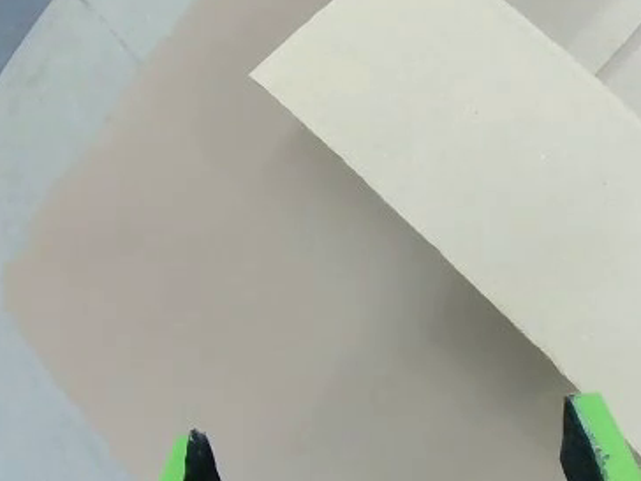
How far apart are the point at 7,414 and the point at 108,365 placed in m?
1.439

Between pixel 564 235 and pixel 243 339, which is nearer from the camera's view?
pixel 564 235

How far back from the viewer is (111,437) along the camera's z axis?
53.7 cm

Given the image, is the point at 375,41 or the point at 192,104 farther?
the point at 192,104

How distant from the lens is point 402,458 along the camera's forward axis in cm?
44.7

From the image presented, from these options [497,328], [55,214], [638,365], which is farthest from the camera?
[55,214]

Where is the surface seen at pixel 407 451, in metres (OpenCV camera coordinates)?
(0.063, 0.155, 0.446)

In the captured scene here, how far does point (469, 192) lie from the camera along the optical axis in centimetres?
29.9

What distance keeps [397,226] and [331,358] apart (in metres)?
0.109

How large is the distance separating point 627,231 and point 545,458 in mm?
201

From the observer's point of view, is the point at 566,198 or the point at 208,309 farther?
the point at 208,309

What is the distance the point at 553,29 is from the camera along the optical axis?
0.404m

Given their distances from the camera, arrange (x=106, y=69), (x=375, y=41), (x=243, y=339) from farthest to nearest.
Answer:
1. (x=106, y=69)
2. (x=243, y=339)
3. (x=375, y=41)

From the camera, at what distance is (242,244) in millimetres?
488

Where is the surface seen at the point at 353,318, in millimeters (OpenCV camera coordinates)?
(23, 56, 459)

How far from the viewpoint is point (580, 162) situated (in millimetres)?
299

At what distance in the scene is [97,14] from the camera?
5.237 ft

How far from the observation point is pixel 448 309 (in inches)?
17.15

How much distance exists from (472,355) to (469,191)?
6.73 inches

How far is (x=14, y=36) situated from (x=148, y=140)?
4.998 ft

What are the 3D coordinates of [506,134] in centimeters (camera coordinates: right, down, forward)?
(9.2, -5.3, 30.5)

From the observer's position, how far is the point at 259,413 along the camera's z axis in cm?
48.5

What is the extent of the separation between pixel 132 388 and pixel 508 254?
0.366 m
